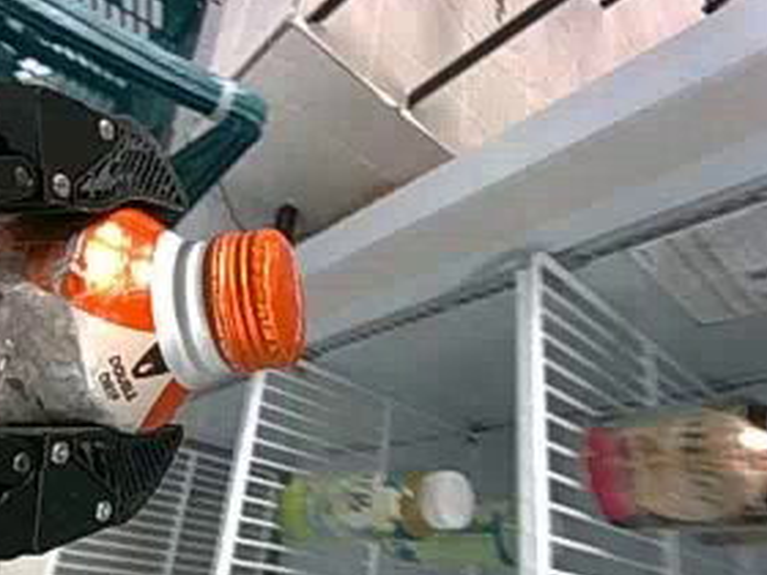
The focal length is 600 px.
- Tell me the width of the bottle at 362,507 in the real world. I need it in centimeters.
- 5 cm.
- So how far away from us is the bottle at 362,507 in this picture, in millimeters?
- 447 mm.
